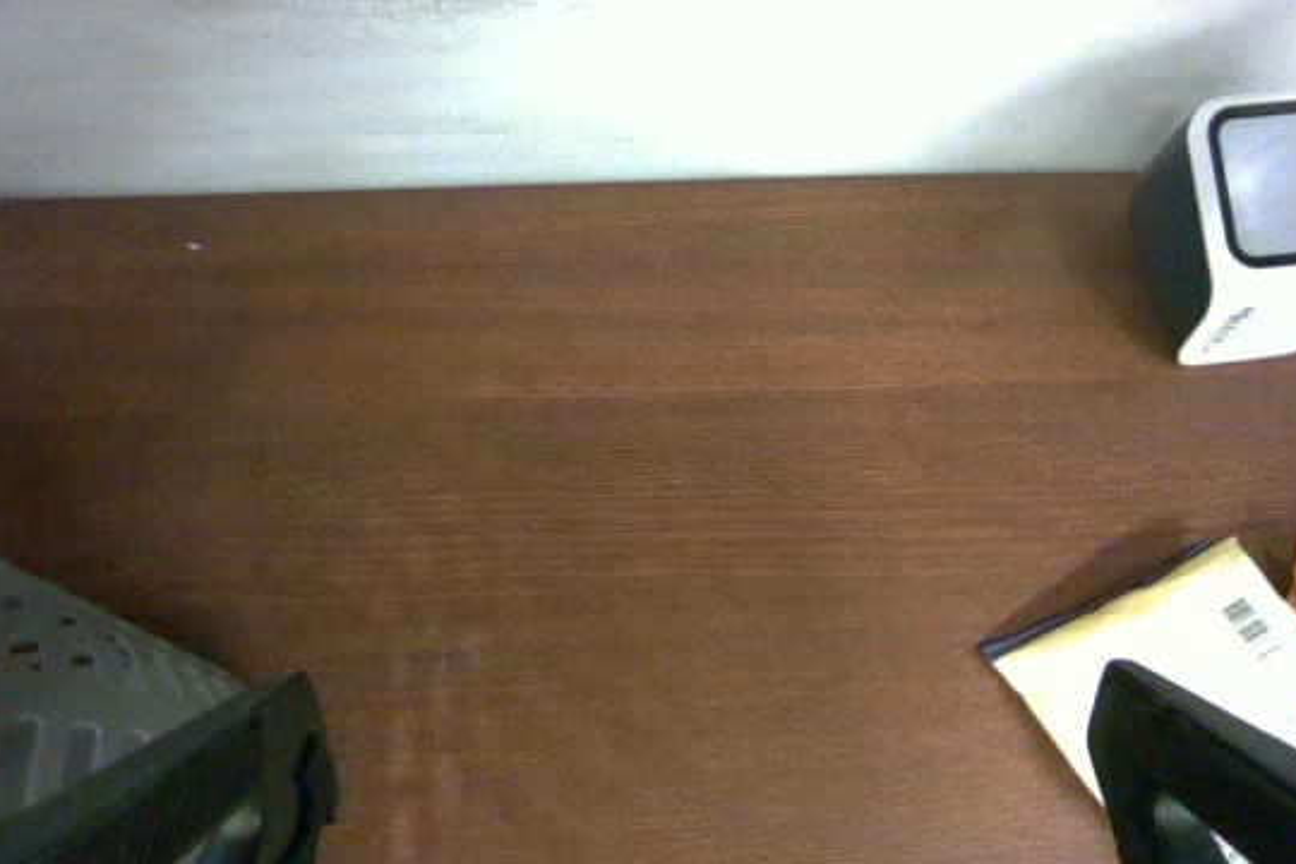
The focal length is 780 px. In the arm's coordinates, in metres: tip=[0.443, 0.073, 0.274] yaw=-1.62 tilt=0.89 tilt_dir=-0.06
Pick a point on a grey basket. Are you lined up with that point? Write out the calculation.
Grey basket: at (68, 685)
Spot straight below the gripper: (703, 772)
Offset right in the picture ≈ -0.179 m
Offset up in the picture ≈ 0.016 m
Picture right, in the arm's axes = (cos(yaw), sin(yaw)) = (cos(-1.62), sin(-1.62)) = (-0.049, -0.999)
Picture up, in the arm's axes = (-sin(yaw), cos(yaw)) = (0.999, -0.049)
Move = offset right · picture right + offset up · picture up = -0.179 · (-0.049, -0.999) + 0.016 · (0.999, -0.049) = (0.025, 0.178) m
Target = tip + move = (0.443, 0.073) + (0.025, 0.178) = (0.468, 0.251) m
Distance to move = √(0.025² + 0.178²) = 0.180 m
Lined up (within 0.02 m)? 0.180 ≥ 0.02, so no
